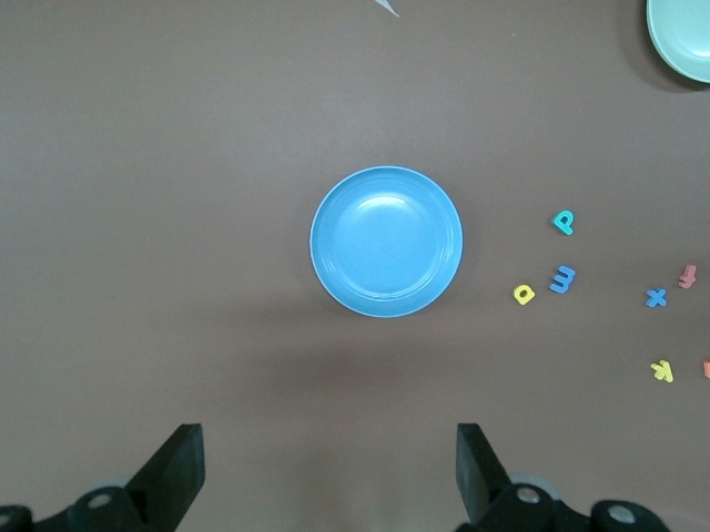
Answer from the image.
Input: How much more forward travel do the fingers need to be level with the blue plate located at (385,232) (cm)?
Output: ~41.5 cm
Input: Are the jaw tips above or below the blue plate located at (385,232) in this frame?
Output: below
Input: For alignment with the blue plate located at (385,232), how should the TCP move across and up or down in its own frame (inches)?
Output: 1.8 in to the right, then 3.1 in up
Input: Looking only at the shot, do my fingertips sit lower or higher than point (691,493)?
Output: higher
